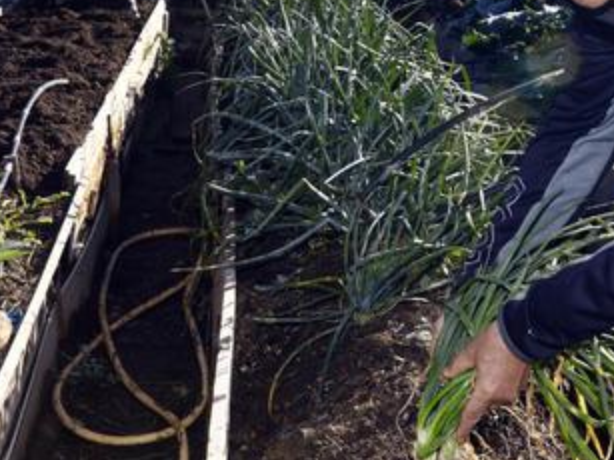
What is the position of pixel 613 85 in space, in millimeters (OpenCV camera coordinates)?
(533, -252, 1914)

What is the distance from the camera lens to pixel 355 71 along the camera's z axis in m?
3.03

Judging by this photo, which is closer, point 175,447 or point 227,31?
point 175,447

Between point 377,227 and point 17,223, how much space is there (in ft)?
4.42

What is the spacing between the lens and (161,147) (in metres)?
5.51

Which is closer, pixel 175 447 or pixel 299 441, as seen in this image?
pixel 299 441

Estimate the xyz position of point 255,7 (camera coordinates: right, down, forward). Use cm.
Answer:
(-20, -87, 439)

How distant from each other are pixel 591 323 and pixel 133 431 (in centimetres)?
205

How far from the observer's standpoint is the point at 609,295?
1525mm

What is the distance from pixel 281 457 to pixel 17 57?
349 centimetres

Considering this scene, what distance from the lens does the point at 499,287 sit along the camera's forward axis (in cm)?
194

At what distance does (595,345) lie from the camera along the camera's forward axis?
6.69 feet

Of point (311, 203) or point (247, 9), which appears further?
point (247, 9)

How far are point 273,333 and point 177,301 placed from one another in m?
1.33

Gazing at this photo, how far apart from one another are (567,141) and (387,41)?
1.58m

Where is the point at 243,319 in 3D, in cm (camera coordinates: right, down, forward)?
(-16, 22, 287)

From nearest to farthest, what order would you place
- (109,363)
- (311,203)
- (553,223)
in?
(553,223) → (311,203) → (109,363)

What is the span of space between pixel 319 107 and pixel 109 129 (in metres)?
1.37

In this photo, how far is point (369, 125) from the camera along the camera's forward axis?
9.35 feet

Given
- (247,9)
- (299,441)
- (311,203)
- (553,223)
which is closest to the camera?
(553,223)

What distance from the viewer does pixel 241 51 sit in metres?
4.20

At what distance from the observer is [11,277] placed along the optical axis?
10.4 ft

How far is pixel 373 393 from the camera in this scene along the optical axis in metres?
2.35
